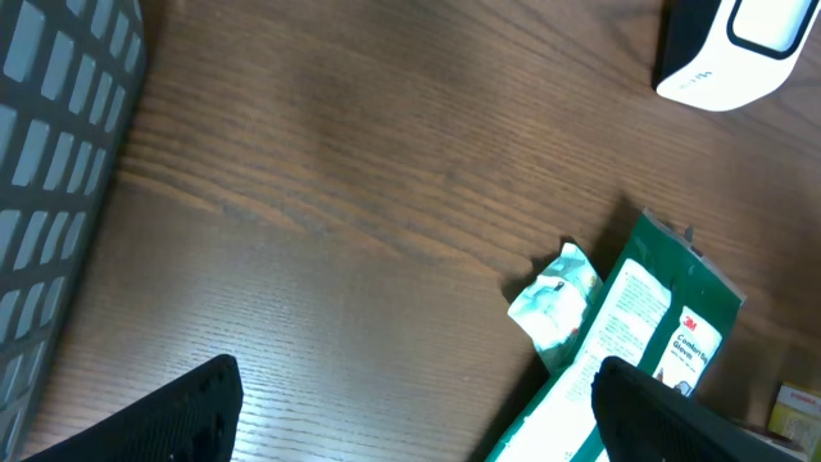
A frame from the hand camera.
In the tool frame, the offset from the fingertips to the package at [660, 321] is 7.7 inches to the right, 5.3 inches down and 7.5 inches forward.
